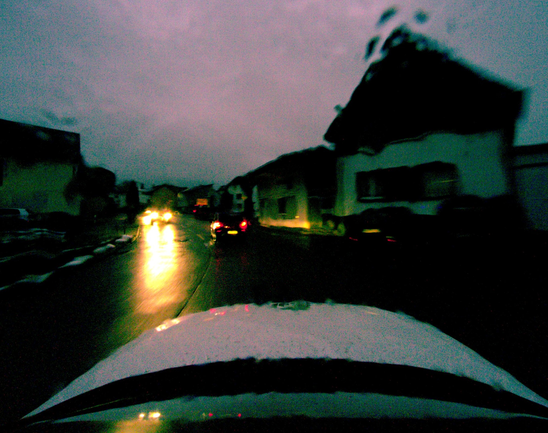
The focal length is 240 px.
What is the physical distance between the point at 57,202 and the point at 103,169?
1661 cm

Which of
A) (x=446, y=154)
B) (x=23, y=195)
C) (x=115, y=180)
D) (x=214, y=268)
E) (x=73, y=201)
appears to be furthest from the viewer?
(x=115, y=180)

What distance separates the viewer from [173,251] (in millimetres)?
9685

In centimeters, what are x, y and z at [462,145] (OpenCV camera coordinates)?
(758, -281, 926)

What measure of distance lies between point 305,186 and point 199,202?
34548mm

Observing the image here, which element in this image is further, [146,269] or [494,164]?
[494,164]

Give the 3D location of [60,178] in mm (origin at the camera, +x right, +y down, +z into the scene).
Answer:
(-18017, -3236, 21674)

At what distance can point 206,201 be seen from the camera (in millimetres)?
46750

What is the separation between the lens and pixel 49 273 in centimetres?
645

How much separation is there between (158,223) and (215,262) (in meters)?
21.1

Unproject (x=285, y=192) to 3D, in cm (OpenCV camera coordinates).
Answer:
(94, -183, 1873)

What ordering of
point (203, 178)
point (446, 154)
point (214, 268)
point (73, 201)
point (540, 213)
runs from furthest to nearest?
point (203, 178) → point (73, 201) → point (446, 154) → point (540, 213) → point (214, 268)

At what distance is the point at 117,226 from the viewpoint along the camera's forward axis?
41.6 ft

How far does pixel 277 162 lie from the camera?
603 inches

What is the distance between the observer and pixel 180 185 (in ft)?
148

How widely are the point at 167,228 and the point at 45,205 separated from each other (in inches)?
372

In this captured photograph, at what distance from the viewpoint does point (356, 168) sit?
41.1ft

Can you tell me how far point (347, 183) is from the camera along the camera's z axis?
42.3 ft

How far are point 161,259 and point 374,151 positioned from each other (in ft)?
34.3

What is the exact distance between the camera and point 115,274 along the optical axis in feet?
21.4

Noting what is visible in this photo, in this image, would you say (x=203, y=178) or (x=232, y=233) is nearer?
(x=232, y=233)

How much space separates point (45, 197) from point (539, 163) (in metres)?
30.9

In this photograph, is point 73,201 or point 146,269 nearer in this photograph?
point 146,269
